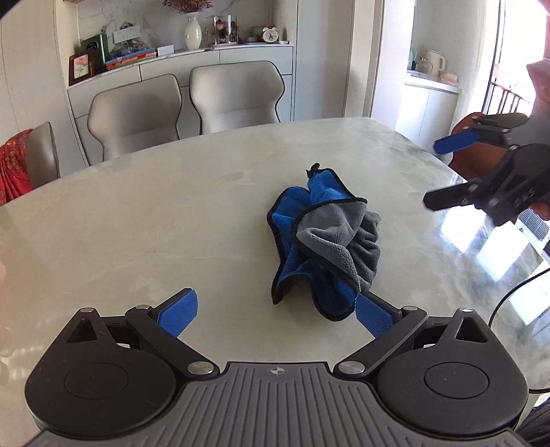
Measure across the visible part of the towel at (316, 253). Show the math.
Real size ≈ 13.1 cm
Edge pixels: (280, 259), (377, 245)
Apparent size = √((377 - 280)² + (259 - 245)²) = 98 px
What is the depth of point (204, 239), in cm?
36.2
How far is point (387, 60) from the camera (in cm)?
114.1
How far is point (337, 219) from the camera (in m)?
0.32
